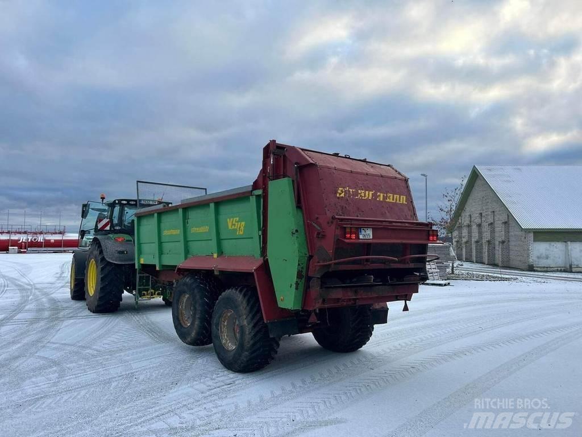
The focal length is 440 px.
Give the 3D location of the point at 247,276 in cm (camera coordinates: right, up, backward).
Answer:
(-55, -73, -555)

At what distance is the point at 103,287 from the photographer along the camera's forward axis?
9281 millimetres

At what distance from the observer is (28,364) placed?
5.69 m

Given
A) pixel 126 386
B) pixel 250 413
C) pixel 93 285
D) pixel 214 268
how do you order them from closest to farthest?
pixel 250 413, pixel 126 386, pixel 214 268, pixel 93 285

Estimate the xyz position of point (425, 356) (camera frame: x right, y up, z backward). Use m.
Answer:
(1.86, -1.90, -6.06)

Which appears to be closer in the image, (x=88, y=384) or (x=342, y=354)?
(x=88, y=384)

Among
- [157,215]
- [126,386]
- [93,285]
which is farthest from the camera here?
[93,285]

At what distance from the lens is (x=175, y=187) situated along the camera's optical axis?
9539mm

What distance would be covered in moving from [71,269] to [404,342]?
930 centimetres

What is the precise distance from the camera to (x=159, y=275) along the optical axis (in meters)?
8.29

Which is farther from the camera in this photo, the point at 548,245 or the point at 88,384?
the point at 548,245

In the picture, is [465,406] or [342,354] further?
[342,354]

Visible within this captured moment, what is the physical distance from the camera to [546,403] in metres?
4.31

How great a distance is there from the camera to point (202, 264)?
6152 millimetres

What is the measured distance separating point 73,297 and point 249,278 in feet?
26.9

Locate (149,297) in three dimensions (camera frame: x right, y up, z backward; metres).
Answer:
(-2.97, -1.67, -9.23)

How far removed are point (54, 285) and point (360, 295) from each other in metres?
14.2

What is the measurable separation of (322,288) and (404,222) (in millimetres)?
1389

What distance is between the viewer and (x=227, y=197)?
5758 millimetres

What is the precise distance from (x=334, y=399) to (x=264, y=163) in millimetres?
2772

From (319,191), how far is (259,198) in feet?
2.73

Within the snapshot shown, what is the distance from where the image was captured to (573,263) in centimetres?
2466

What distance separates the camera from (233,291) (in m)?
5.41
